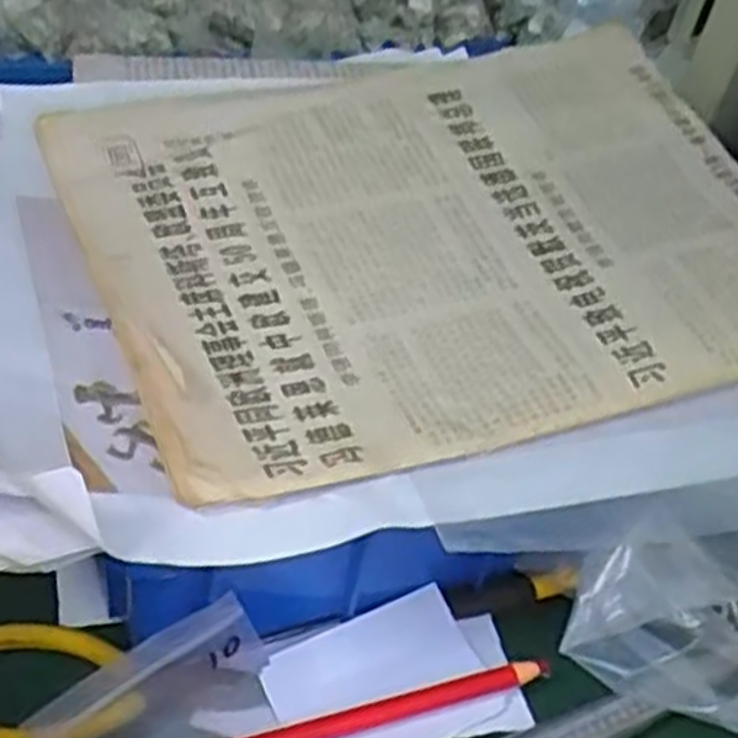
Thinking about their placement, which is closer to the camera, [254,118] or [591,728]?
[591,728]

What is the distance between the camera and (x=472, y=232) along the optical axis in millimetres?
398

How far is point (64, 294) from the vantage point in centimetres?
33.9

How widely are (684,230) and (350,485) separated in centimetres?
18.3

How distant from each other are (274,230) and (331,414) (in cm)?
8.6

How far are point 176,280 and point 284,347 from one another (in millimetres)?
46

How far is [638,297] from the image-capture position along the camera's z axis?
0.385 m

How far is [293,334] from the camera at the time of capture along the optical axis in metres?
0.352

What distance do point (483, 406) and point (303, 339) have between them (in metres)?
0.066

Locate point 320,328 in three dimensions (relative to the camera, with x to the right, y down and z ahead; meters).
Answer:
(-0.017, -0.014, 0.355)

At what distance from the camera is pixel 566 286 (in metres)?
0.387

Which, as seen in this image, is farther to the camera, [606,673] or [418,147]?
[418,147]

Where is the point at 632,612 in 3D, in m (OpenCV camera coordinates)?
(0.086, 0.080, 0.338)

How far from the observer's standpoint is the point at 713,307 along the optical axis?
38.6 cm

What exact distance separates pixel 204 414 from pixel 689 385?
171 mm

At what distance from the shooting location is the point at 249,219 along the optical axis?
1.250ft

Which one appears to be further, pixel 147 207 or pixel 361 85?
pixel 361 85

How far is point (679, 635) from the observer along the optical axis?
34.8 cm

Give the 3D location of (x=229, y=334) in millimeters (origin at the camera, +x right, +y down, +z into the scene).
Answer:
(-48, -12, 346)

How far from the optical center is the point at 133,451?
1.004ft

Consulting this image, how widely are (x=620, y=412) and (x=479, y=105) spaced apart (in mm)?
159

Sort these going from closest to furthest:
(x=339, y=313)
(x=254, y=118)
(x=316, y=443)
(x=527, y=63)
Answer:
(x=316, y=443)
(x=339, y=313)
(x=254, y=118)
(x=527, y=63)

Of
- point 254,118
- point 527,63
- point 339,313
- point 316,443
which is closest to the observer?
point 316,443
